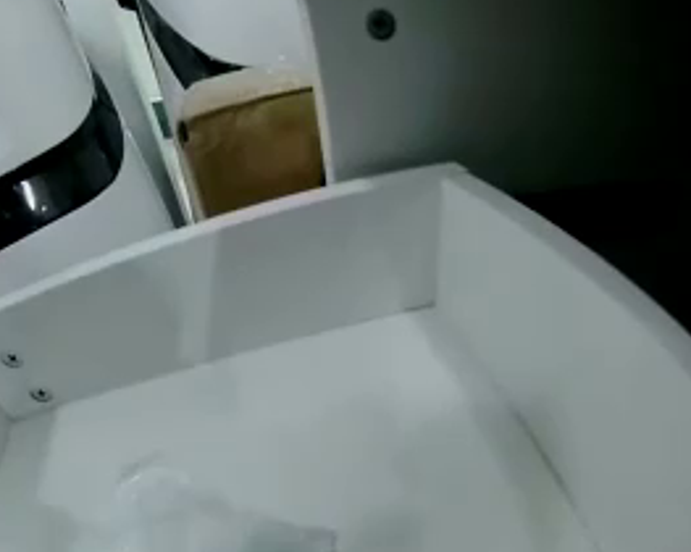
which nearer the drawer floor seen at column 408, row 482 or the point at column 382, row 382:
drawer floor seen at column 408, row 482
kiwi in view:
0
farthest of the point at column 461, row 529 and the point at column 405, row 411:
point at column 405, row 411
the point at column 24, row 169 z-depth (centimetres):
47.0
